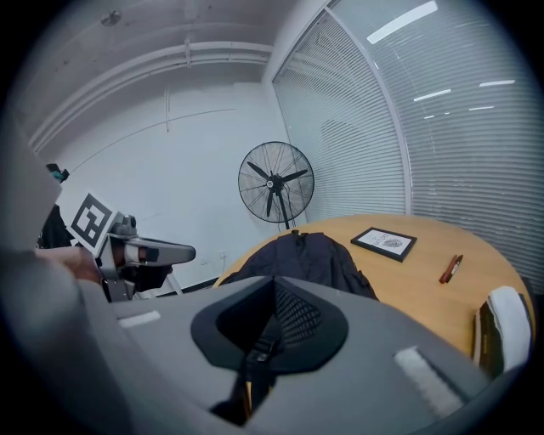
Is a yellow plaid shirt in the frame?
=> no
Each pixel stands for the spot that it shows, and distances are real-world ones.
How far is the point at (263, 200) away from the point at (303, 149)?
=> 25.9 inches
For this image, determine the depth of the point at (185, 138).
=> 46.5 inches
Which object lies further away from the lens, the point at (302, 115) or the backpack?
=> the point at (302, 115)
